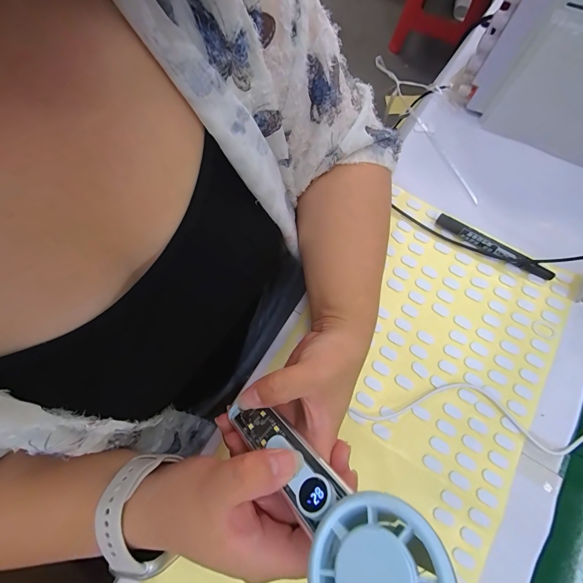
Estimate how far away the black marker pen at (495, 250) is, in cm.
34.0
